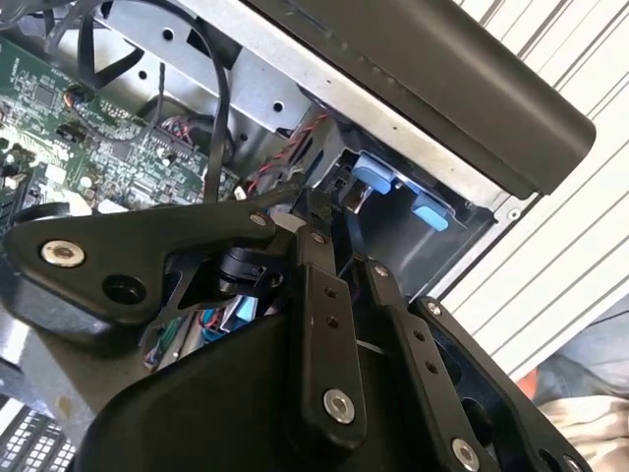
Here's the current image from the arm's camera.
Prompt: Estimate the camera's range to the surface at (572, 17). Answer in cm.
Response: About 26.9 centimeters.

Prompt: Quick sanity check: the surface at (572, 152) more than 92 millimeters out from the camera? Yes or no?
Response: Yes

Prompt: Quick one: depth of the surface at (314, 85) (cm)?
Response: Depth: 12.9 centimeters.

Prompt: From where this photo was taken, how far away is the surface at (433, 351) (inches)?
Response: About 3.5 inches from the camera.

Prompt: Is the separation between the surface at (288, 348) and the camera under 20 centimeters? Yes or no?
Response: Yes

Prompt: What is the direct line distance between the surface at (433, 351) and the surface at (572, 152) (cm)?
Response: About 10.2 centimeters, straight-line.

